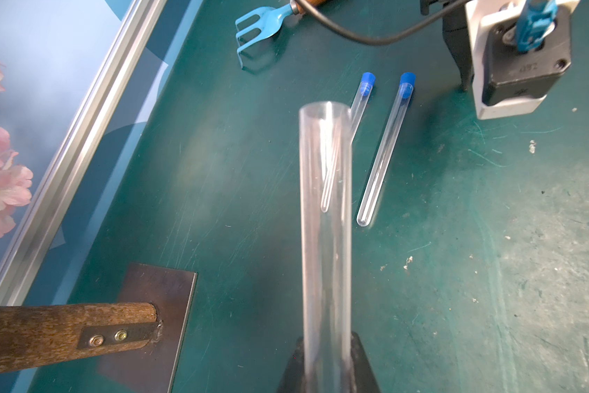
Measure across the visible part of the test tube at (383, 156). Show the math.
Actual size ≈ 15.9 cm
Opposite edges: (361, 226), (410, 72)
Apparent size = √((410 − 361)² + (226 − 72)²) = 162 px
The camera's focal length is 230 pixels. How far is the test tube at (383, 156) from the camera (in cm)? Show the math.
Distance = focal length × actual size / apparent size = 230 × 15.9 / 162 = 22.6 cm
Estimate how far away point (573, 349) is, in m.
0.16
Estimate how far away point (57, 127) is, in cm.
34.4
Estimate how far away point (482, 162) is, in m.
0.21
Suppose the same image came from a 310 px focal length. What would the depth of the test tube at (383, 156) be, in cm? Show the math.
Distance = focal length × actual size / apparent size = 310 × 15.9 / 162 = 30.4 cm
